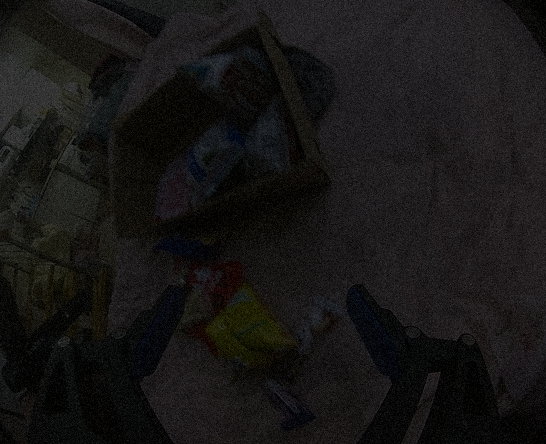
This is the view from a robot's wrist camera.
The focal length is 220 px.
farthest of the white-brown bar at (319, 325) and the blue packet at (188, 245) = blue packet
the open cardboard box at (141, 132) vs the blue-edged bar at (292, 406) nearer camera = blue-edged bar
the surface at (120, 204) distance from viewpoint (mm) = 271
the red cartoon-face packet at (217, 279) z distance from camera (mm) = 219
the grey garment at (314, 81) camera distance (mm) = 250
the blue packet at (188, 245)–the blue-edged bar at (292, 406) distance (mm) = 201
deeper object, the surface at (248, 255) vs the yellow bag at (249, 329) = surface at (248, 255)
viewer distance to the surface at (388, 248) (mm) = 172
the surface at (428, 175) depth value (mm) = 176
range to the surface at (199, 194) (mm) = 240
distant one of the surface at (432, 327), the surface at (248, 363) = surface at (248, 363)
